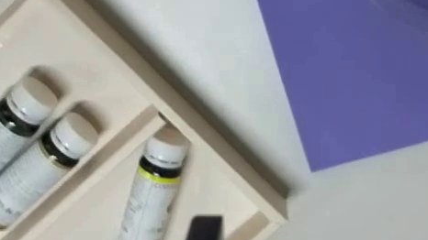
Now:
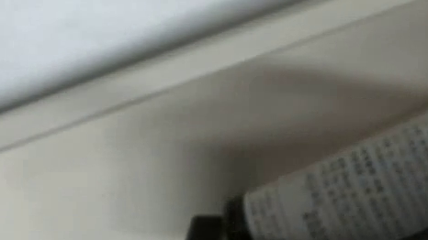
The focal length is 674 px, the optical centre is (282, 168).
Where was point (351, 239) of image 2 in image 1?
out of view
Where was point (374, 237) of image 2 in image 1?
out of view
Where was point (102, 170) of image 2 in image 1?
out of view
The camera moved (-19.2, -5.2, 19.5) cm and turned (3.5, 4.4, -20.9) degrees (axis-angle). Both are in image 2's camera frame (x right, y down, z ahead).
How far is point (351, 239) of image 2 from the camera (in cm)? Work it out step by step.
Same point in image 1: out of view, so can't triangulate
Depth: about 14.7 cm
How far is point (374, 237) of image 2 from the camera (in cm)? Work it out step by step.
Same point in image 1: out of view, so can't triangulate
Depth: about 14.8 cm
